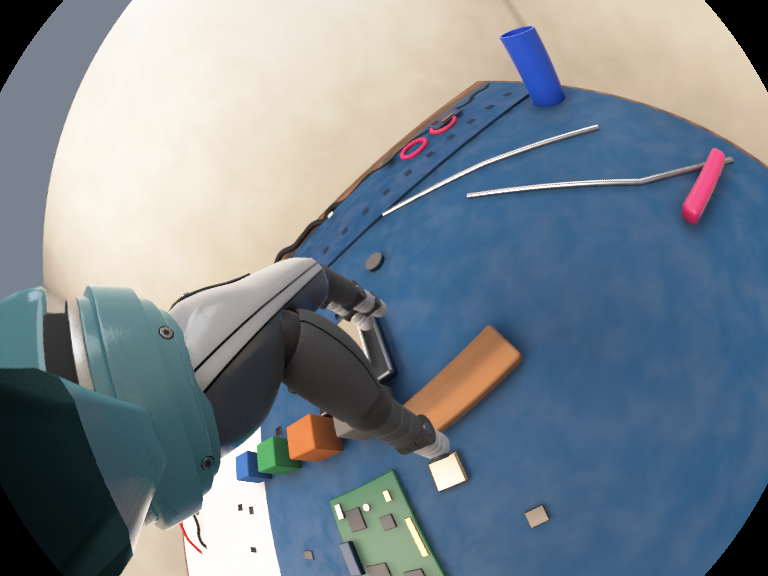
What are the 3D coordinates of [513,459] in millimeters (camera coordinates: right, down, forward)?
(115, 152, 175)

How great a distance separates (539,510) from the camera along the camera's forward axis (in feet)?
0.429

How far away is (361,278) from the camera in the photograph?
45.9 centimetres

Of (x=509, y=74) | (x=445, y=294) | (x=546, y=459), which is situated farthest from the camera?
(x=509, y=74)

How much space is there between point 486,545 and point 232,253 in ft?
5.480

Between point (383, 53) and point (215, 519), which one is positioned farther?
point (383, 53)

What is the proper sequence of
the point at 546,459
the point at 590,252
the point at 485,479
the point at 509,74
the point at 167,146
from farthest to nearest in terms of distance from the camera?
the point at 509,74 → the point at 167,146 → the point at 590,252 → the point at 485,479 → the point at 546,459

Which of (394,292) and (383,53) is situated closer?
(394,292)

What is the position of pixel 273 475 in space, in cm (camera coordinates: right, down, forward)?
(-19.8, 33.6, 35.1)

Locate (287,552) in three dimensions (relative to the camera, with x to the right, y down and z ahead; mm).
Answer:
(-155, 425, 240)

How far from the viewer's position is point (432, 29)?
0.859 meters

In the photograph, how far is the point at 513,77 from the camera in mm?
1096

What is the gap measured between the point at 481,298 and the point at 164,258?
70.72 inches

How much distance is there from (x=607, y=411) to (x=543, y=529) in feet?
0.375

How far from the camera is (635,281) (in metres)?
0.167

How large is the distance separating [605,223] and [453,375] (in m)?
0.242

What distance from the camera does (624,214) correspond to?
7.69 inches

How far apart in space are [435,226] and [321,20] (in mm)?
1273

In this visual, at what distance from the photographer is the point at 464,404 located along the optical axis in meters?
0.218

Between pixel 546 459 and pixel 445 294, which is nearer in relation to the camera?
pixel 546 459

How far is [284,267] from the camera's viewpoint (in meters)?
0.105

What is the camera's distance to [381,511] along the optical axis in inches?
8.38

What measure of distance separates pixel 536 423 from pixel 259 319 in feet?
0.759
